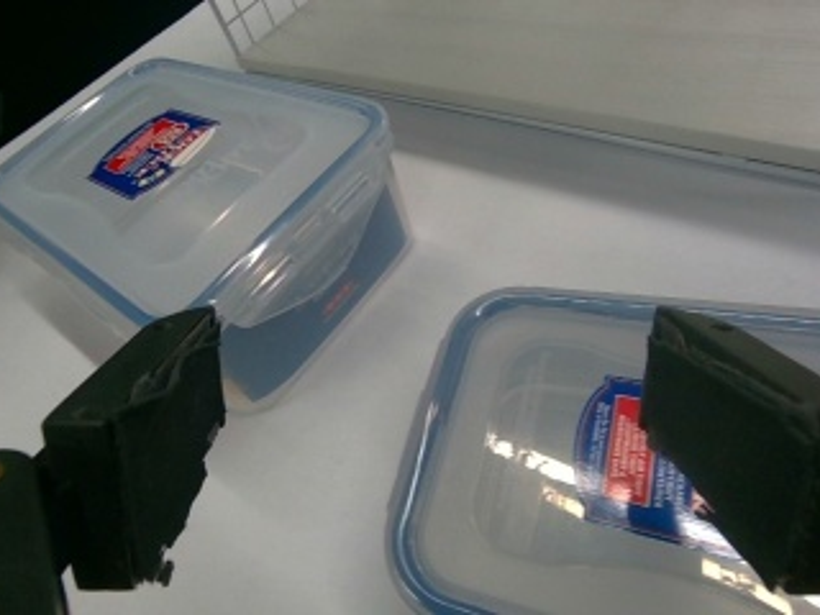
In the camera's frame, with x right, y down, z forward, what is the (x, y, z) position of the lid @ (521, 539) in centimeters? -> (3.1, 5.2, 12.4)
